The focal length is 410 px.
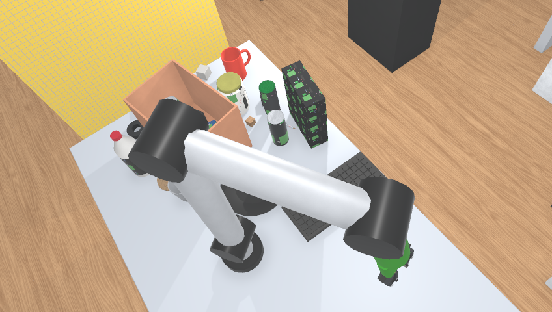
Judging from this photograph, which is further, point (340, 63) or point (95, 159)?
point (340, 63)

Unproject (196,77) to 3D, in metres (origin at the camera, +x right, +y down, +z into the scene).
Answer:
(-0.239, -0.235, 1.229)

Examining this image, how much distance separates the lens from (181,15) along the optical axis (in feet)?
5.53

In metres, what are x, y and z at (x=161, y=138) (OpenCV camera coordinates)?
(-0.166, -0.025, 0.596)

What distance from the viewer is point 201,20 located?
1761 mm

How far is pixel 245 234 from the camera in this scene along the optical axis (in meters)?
1.03

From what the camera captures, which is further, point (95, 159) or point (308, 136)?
point (95, 159)

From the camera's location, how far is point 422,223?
113.5 cm

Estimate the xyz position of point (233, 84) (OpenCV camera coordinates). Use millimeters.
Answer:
(-135, -229, 1302)

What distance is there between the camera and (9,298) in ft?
6.83

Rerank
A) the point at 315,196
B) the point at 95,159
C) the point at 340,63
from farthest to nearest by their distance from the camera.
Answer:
the point at 340,63 → the point at 95,159 → the point at 315,196

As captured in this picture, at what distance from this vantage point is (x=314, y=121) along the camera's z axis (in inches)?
46.66

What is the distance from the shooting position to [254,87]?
1465 millimetres

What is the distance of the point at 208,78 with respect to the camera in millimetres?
1516

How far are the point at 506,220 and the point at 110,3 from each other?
1.94 meters

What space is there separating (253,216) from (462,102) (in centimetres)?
161.0

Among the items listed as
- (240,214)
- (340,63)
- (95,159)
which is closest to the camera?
(240,214)

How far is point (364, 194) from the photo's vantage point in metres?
0.62

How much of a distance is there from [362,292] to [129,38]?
1.28 meters

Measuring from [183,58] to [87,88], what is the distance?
1.404 ft

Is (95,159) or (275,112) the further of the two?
(95,159)

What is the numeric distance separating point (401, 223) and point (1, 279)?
7.546 feet

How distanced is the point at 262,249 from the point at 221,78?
0.56 metres
